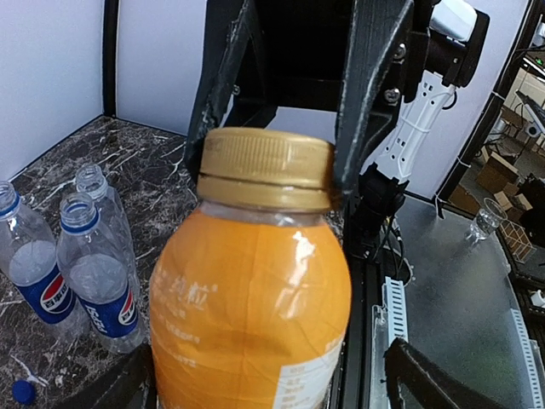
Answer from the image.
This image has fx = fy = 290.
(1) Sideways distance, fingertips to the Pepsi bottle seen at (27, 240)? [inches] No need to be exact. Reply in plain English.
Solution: I need to move sideways to line up with the Pepsi bottle seen at (27, 240), and the move is 8 inches left.
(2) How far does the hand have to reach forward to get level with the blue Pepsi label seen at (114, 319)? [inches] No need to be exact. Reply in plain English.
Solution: The along-axis distance from the fingertips to the blue Pepsi label seen at (114, 319) works out to 4 inches.
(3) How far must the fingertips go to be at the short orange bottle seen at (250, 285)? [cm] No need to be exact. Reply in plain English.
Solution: The distance from the fingertips to the short orange bottle seen at (250, 285) is 5 centimeters.
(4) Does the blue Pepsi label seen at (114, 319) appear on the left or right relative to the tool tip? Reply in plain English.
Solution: The lateral correction needed for the blue Pepsi label seen at (114, 319) is to the left.
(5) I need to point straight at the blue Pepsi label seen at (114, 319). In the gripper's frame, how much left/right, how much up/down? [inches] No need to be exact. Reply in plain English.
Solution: The alignment correction needed for the blue Pepsi label seen at (114, 319) in the gripper's frame is 6 inches left and 4 inches down.
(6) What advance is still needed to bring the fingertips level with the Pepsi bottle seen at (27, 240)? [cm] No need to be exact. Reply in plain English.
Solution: The along-axis distance from the fingertips to the Pepsi bottle seen at (27, 240) works out to 10 centimeters.
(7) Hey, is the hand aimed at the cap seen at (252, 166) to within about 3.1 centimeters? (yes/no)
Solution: No
